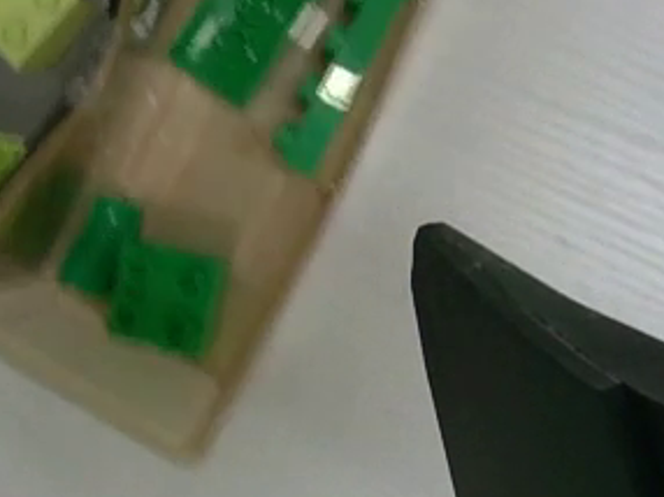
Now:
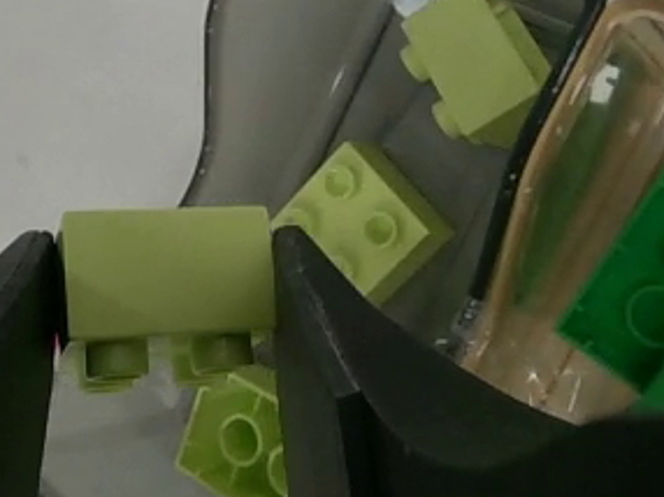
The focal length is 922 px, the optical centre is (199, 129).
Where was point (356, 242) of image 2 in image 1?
[24, 9]
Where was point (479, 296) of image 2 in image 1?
[112, 15]
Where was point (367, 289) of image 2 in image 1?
[34, 46]
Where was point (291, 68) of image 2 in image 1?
out of view
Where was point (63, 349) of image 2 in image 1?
on the gripper
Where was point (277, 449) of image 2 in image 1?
out of view
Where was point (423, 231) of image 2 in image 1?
out of view
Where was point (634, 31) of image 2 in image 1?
out of view
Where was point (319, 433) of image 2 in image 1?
on the gripper
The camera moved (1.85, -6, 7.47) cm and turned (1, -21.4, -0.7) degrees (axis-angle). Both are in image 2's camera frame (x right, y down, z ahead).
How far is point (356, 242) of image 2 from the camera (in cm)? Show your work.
Same point in image 1: (24, 9)
Lens distortion: small
With the camera's turn undone = (24, 9) rotated by (-1, 21.4, 0.7) degrees = (374, 26)
Parallax in y = 26 - 242 = -216 px
Pixels from centre = 26 - 129 = -103 px
Depth = (focal length · move down - pixels from centre · move ahead) / parallax = (922 · (-6) - (-103) · 7.47) / (-216) = (-5532 - (-769.41)) / (-216) = -4762.59 / (-216) = 22.0 cm
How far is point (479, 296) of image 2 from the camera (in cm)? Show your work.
Same point in image 1: (112, 15)
Lens distortion: small
With the camera's turn undone = (112, 15) rotated by (-1, 21.4, 0.7) degrees = (465, 29)
Parallax in y = 29 - 296 = -267 px
Pixels from centre = 29 - 129 = -100 px
Depth = (focal length · move down - pixels from centre · move ahead) / parallax = (922 · (-6) - (-100) · 7.47) / (-267) = (-5532 - (-747)) / (-267) = -4785 / (-267) = 17.9 cm
